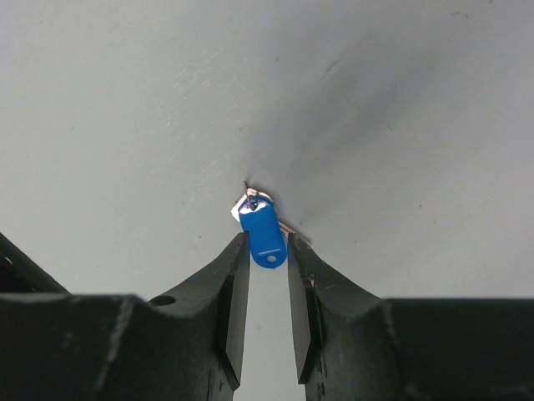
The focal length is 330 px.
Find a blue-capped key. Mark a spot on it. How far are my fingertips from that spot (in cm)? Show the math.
Where the fingertips would meet: at (268, 239), depth ≈ 14.9 cm
Blue-capped key: at (259, 219), depth ≈ 19.1 cm
Forward = object depth - fingertip depth = 19.1 - 14.9 = 4.2 cm
Right of the fingertips ≈ -0.6 cm
Down from the fingertips ≈ -0.7 cm
Straight-line distance = √(forward² + right² + down²) = √(4.2² + (-0.6)² + (-0.7)²) = 4.3 cm
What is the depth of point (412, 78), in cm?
17.3
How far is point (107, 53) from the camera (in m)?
0.171
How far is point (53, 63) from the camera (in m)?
0.173
